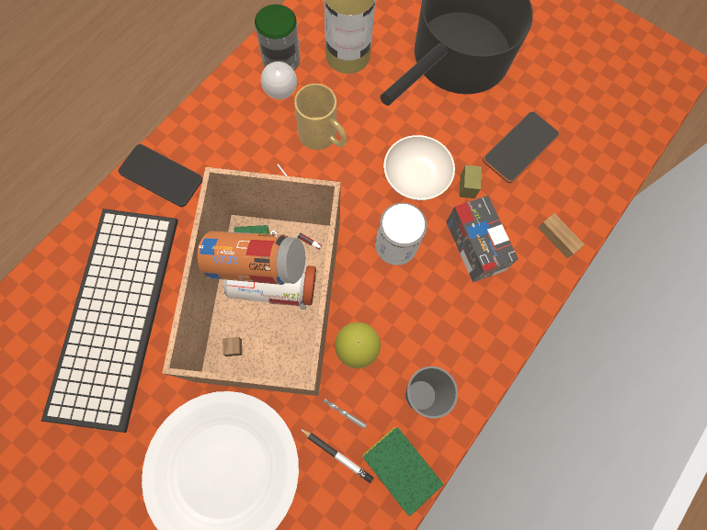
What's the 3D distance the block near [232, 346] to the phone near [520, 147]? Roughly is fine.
0.63 m
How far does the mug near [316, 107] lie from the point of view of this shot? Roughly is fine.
0.96 m
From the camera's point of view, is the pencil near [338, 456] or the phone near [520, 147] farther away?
the phone
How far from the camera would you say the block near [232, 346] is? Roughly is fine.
0.84 m
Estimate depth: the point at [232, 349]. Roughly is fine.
0.84 m
